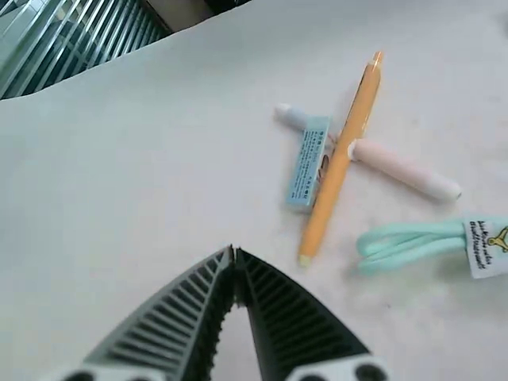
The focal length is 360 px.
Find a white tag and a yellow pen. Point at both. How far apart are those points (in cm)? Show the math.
White tag: at (486, 236), depth ~ 13.8 cm
Yellow pen: at (362, 105), depth ~ 21.7 cm
Difference across the image ~ 7.3 cm
Depth difference = 21.7 - 13.8 = 7.9 cm
Distance = sqrt(difference across the image**2 + depth difference**2) = sqrt(7.3**2 + 7.9**2) = 10.8 cm
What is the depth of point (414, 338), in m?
0.150
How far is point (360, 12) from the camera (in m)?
0.290
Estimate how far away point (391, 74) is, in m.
0.240
